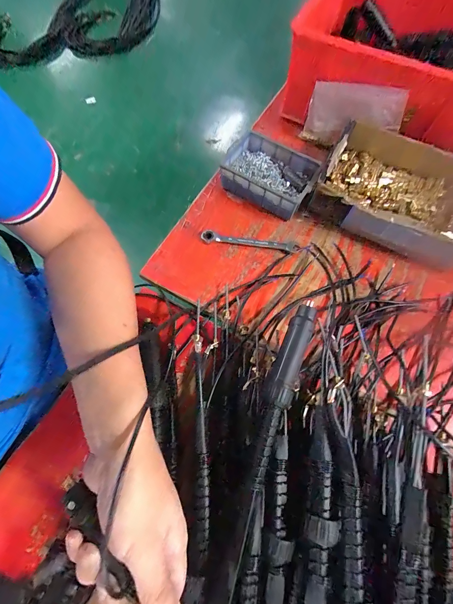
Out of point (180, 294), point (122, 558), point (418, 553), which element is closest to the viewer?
point (122, 558)

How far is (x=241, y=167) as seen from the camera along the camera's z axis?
49.0 centimetres

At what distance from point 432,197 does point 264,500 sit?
523 mm

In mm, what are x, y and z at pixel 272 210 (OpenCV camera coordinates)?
(76, -151, 478)

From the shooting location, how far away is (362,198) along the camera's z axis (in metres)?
0.488

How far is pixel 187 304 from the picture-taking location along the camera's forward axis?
16.61 inches

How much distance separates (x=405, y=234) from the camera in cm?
42.3

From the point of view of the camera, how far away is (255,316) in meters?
0.408

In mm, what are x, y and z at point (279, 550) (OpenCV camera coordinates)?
(46, 216, 250)

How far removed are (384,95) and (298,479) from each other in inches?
22.69

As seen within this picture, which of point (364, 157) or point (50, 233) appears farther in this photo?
point (364, 157)

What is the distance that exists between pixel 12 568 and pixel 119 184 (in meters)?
1.807

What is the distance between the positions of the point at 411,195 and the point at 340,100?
20.8 cm

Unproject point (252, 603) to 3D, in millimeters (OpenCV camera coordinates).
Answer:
(22, 254, 242)

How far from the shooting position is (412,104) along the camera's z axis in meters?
0.464

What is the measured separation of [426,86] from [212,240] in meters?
0.385

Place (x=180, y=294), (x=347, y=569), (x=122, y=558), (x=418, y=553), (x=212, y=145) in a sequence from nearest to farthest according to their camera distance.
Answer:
1. (x=122, y=558)
2. (x=347, y=569)
3. (x=418, y=553)
4. (x=180, y=294)
5. (x=212, y=145)

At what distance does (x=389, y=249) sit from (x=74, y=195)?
17.51 inches

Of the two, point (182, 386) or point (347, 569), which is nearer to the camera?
point (347, 569)

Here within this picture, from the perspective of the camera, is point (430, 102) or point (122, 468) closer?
point (122, 468)

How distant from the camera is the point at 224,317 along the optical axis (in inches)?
15.61

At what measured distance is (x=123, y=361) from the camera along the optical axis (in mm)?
279

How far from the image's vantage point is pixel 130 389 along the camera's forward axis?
265 mm
